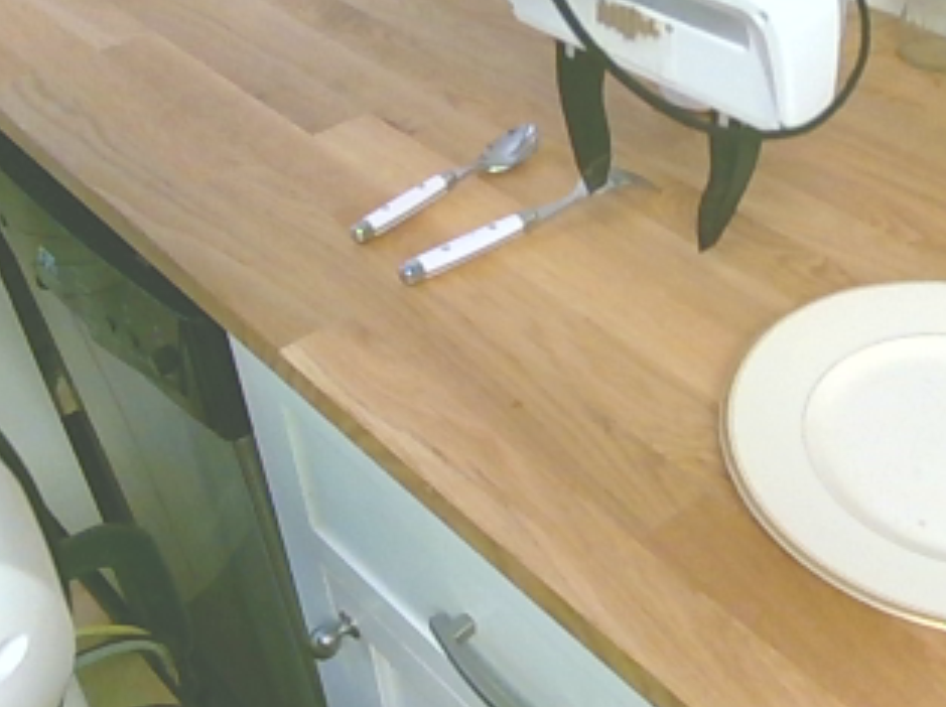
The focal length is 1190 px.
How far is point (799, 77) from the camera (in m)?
0.546
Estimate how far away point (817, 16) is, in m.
0.541
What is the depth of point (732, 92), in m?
0.574
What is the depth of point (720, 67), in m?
0.572
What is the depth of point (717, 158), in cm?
61.4
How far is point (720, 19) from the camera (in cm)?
56.1
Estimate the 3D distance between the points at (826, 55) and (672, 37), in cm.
7.8
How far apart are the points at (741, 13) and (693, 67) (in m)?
0.044
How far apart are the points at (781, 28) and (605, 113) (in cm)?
17.1
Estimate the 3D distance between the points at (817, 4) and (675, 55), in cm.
8.1
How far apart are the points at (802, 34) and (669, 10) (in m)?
0.075
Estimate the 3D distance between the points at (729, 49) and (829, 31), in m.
0.047
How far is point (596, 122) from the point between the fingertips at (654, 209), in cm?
6.0
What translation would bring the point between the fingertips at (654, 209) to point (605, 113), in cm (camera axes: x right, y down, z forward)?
-2.8, -5.4, -0.8
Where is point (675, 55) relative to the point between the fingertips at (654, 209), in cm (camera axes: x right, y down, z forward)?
0.9, -6.8, -9.7
